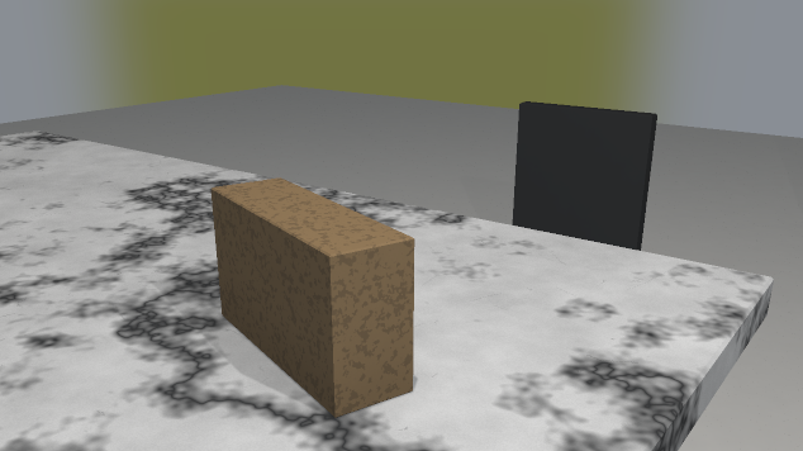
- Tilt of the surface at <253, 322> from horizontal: 90°
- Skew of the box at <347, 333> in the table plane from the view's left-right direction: 56°
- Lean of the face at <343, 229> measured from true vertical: 90°
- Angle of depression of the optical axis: 17°
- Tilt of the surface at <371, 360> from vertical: 0°
